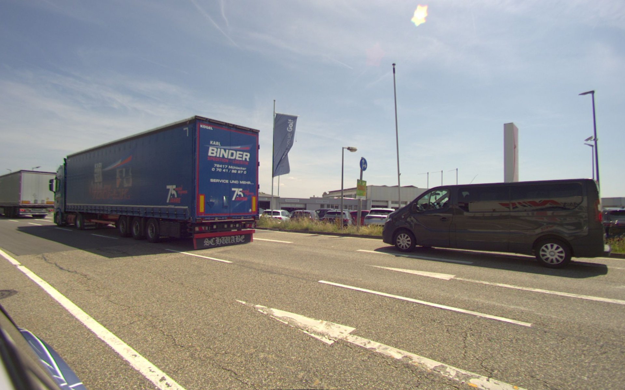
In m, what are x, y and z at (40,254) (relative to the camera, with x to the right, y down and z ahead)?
(-6.97, 1.53, 8.49)

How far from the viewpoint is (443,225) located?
8661 mm

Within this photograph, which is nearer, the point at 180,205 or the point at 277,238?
the point at 180,205

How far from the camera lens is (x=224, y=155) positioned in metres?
9.89

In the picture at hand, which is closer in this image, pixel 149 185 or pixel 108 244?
pixel 108 244

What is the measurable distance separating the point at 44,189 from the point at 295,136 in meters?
23.7

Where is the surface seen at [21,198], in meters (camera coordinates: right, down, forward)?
(-23.86, 0.34, 27.05)

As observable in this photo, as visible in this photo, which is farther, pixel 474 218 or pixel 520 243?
pixel 474 218

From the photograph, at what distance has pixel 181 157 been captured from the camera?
10.2 metres

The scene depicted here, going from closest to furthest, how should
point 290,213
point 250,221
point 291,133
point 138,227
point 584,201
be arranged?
1. point 584,201
2. point 250,221
3. point 138,227
4. point 290,213
5. point 291,133

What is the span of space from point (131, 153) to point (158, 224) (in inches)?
128

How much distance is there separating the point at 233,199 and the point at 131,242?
3.57m

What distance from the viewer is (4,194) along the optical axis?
100 feet

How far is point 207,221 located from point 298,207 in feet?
23.3

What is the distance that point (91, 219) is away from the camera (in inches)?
647

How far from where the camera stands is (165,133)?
1084cm

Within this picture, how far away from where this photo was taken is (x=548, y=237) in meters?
7.15

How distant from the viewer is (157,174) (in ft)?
36.7

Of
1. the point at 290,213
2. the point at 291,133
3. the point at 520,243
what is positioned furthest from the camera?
the point at 291,133

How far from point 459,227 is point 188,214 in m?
7.72

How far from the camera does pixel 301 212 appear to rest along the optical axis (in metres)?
16.9

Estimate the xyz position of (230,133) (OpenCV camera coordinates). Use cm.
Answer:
(-238, -182, 1000)

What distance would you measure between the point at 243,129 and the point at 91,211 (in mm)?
11310
